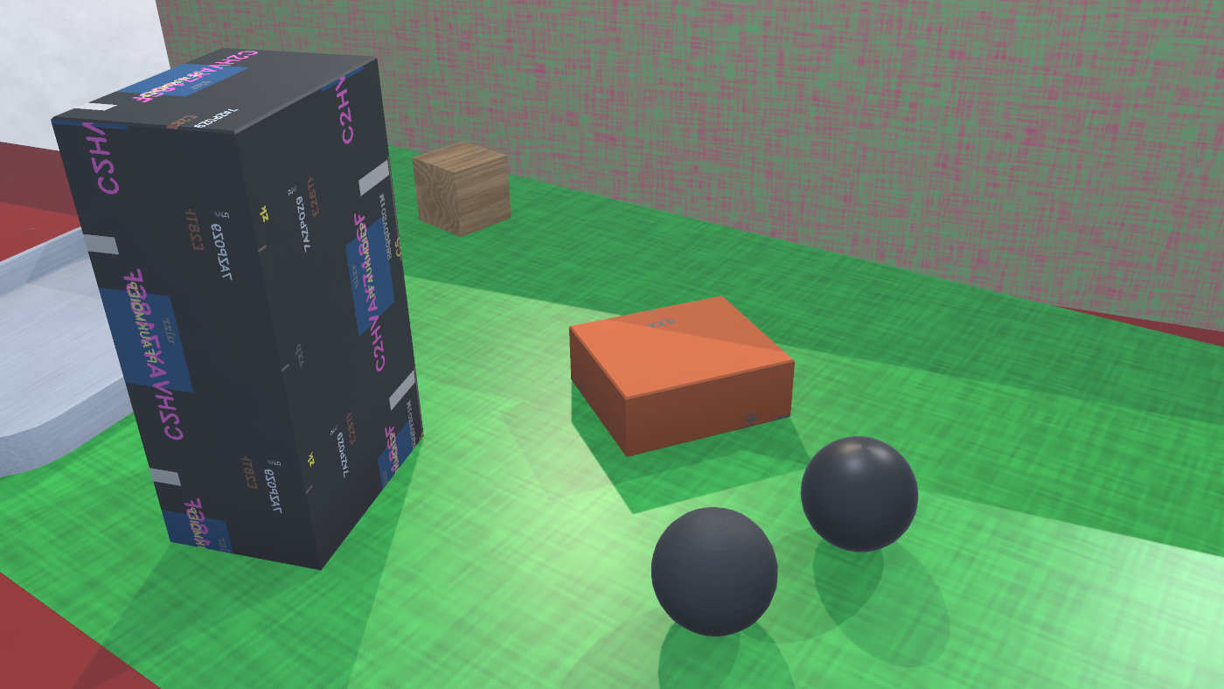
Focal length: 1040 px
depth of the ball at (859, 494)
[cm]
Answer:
37.0 cm
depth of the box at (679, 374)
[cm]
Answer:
45.0 cm
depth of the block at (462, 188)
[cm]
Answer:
64.9 cm
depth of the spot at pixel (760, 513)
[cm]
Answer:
41.5 cm
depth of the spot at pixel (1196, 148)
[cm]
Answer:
80.3 cm
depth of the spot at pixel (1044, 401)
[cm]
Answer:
48.3 cm
